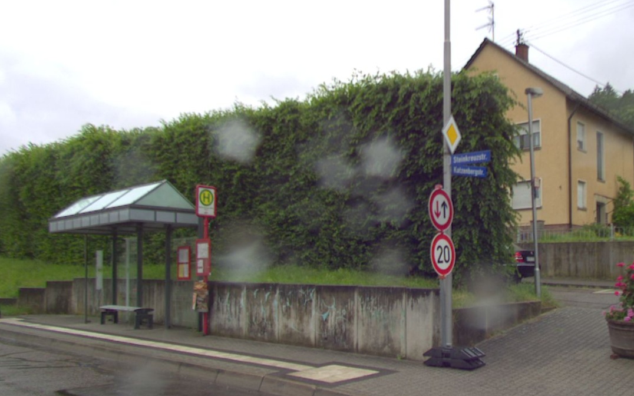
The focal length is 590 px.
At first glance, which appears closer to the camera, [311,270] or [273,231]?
[311,270]

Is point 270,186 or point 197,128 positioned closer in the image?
point 270,186

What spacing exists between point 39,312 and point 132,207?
8.90 m

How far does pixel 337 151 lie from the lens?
12.8 meters

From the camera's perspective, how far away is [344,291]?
31.2 feet

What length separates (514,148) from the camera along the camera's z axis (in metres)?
10.6

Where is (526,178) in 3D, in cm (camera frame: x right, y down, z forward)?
(387, -37, 1056)

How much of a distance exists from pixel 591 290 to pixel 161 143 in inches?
498

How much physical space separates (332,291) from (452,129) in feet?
11.4

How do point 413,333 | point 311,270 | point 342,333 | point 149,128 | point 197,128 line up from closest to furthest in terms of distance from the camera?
point 413,333, point 342,333, point 311,270, point 197,128, point 149,128

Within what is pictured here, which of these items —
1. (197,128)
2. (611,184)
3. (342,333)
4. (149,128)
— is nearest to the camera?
(342,333)

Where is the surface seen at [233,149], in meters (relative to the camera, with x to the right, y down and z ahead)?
(-2.01, -1.15, 15.06)

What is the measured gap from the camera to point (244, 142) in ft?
48.7

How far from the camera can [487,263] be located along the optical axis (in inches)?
402

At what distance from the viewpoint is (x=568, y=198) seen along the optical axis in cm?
2559

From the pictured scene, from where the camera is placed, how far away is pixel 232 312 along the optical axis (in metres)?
11.8

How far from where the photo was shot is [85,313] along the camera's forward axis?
15490 mm

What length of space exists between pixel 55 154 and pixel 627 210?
26.1 m

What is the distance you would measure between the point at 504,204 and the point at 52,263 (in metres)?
18.6

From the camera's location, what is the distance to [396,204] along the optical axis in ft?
36.7

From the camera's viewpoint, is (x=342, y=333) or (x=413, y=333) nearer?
(x=413, y=333)

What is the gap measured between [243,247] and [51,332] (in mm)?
4790

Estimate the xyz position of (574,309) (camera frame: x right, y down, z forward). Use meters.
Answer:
(4.88, 2.02, 10.53)
